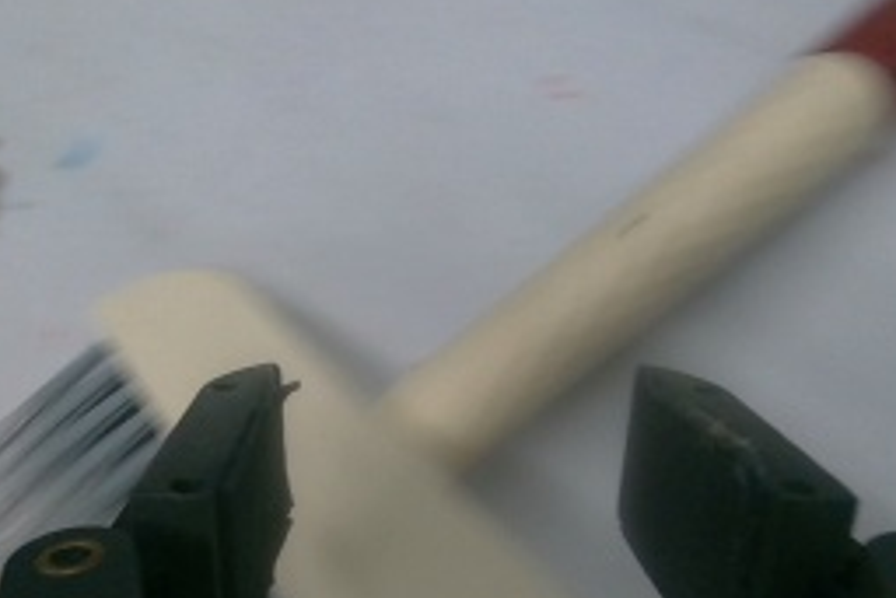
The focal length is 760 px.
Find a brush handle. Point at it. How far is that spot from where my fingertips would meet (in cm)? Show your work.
Where the fingertips would meet: at (454, 446), depth: about 11.2 cm
Brush handle: at (799, 134), depth: about 15.7 cm
Ahead = object depth - fingertip depth = 15.7 - 11.2 = 4.5 cm
Right of the fingertips: about 7.5 cm
Down from the fingertips: about -6.2 cm
Straight-line distance = sqrt(ahead^2 + right^2 + down^2) = sqrt(4.5^2 + 7.5^2 + (-6.2)^2) = 10.7 cm
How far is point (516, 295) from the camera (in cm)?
16.1
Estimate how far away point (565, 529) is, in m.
0.153
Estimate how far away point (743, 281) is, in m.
0.164
